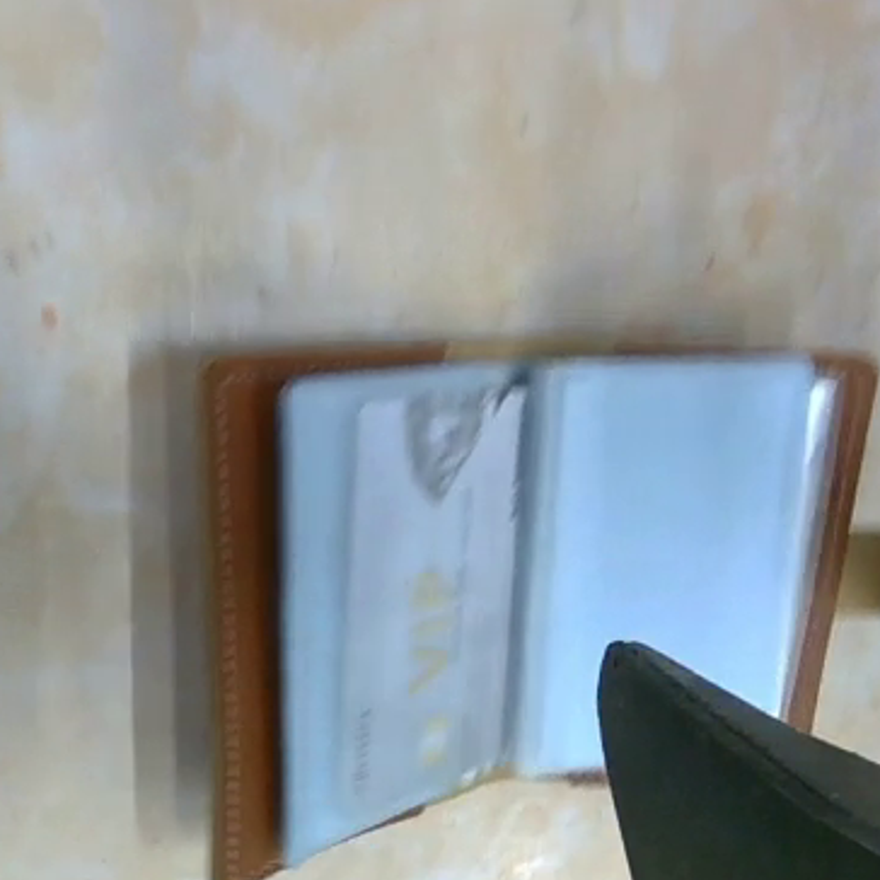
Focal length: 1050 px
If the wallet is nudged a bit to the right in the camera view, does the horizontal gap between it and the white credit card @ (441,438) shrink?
no
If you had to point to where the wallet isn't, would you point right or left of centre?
left
